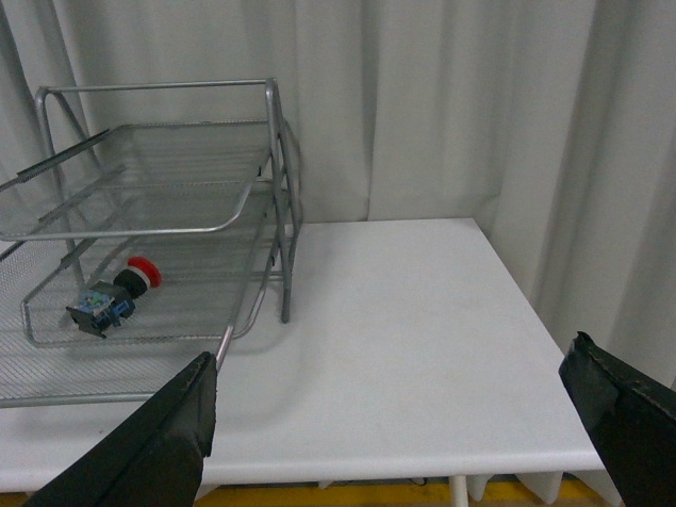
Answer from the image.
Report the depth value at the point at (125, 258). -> 66.2 cm
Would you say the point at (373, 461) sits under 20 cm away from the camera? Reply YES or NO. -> NO
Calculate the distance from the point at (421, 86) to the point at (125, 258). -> 52.6 cm
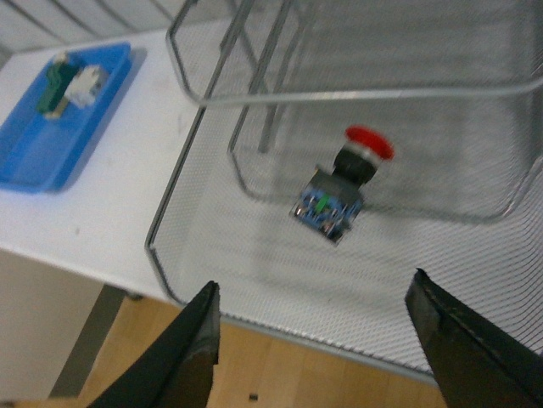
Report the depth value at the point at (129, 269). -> 42.6 cm
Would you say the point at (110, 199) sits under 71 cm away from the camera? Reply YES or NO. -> YES
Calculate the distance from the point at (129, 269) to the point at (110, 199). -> 12.7 cm
